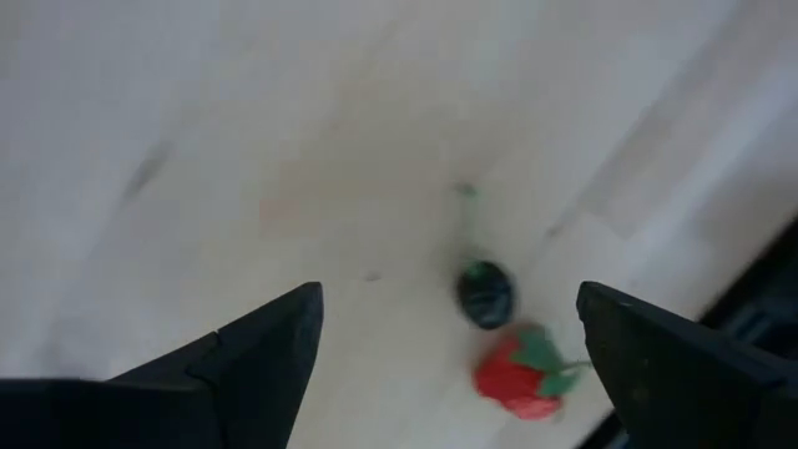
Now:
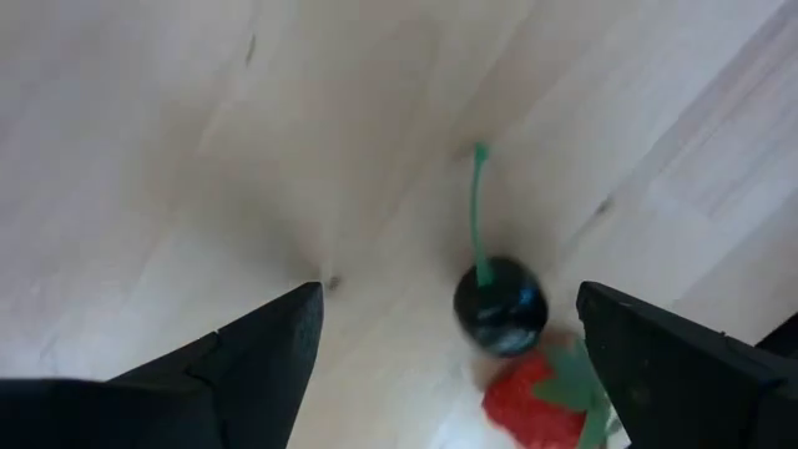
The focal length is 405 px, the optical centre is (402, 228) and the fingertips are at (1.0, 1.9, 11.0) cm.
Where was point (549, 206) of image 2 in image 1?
[516, 228]
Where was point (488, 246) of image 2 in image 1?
[476, 254]
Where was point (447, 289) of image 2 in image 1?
[446, 286]
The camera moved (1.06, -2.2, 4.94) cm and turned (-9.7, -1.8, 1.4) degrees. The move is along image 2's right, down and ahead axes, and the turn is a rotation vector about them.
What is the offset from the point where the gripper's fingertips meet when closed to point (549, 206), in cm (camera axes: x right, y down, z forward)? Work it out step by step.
In image 1: (516, 228)
Lens distortion: small
Without the rotation = (516, 228) rotated by (9.7, 1.8, -1.4) degrees = (531, 155)
Disparity in y = 155 − 206 = -51 px
Pixels from centre = 155 − 228 = -73 px
Depth = (focal length × move down − pixels from centre × move ahead) / disparity = (405 × (-2.2) − (-73) × 4.94) / (-51) = (-891 − (-360.62)) / (-51) = -530.38 / (-51) = 10.4 cm
Right of the camera = (x − centre x) × depth / focal length = (549 − 402) × 10.4 / 405 = 3.8 cm
Down from the camera = (y − centre y) × depth / focal length = (206 − 228) × 10.4 / 405 = -0.6 cm
Offset = (right, down, depth) − fingertips = (3.8, -0.6, 10.4) − (1.0, 1.9, 11.0) = (2.8, -2.5, -0.6) cm
Between the fingers? no
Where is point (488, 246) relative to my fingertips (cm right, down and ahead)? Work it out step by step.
In image 1: (476, 254)
Lens distortion: small
Without the rotation = (476, 254) rotated by (9.7, 1.8, -1.4) degrees = (489, 183)
Disparity in y = 183 − 246 = -63 px
Pixels from centre = 183 − 228 = -45 px
Depth = (focal length × move down − pixels from centre × move ahead) / disparity = (405 × (-2.2) − (-45) × 4.94) / (-63) = (-891 − (-222.3)) / (-63) = -668.7 / (-63) = 10.6 cm
Right of the camera = (x − centre x) × depth / focal length = (488 − 402) × 10.6 / 405 = 2.3 cm
Down from the camera = (y − centre y) × depth / focal length = (246 − 228) × 10.6 / 405 = 0.5 cm
Offset = (right, down, depth) − fingertips = (2.3, 0.5, 10.6) − (1.0, 1.9, 11.0) = (1.3, -1.4, -0.4) cm
Between the fingers? maybe
